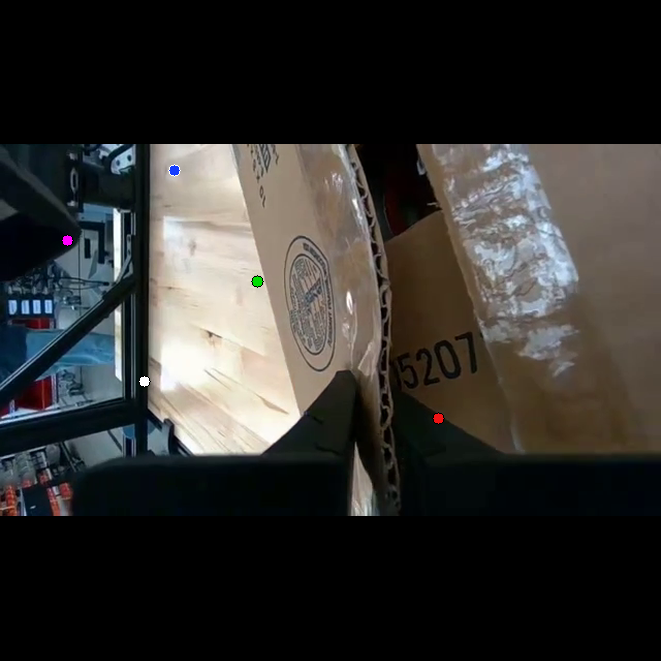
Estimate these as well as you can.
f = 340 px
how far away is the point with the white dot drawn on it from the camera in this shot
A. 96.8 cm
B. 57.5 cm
B
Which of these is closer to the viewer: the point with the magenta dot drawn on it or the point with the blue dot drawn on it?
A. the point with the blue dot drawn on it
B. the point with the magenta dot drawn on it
B
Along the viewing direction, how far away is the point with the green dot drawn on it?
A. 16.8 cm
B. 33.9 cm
B
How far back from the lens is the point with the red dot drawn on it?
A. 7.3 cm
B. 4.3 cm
A
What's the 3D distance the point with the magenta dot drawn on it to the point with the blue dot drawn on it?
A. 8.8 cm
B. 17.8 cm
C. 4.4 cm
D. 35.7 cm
D
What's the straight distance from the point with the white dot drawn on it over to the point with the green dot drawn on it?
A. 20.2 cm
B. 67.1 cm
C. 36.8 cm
C
